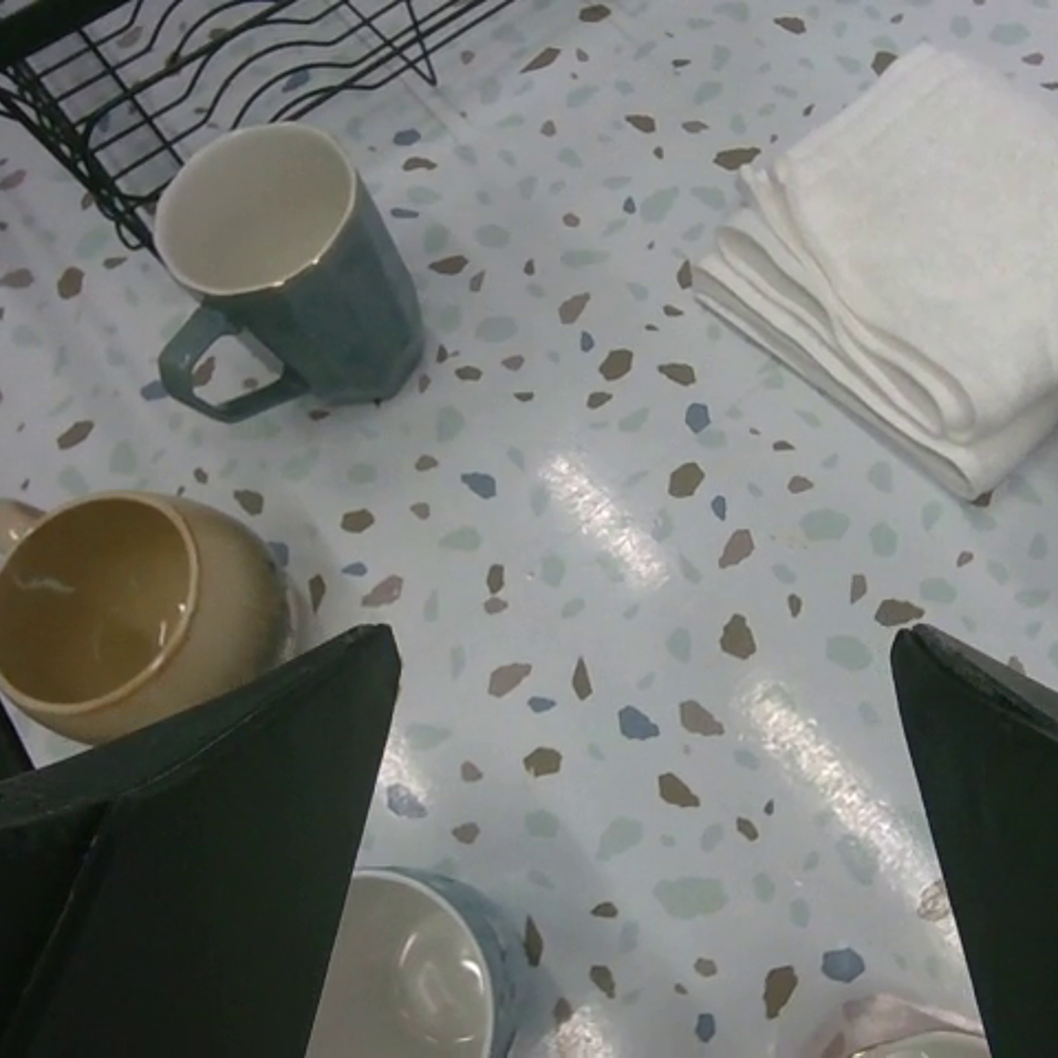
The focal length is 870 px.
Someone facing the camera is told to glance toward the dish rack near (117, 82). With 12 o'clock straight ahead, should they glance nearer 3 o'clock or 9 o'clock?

3 o'clock

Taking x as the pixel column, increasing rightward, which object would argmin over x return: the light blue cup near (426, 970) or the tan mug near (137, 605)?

The tan mug

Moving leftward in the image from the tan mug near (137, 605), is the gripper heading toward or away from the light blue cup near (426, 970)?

Away from

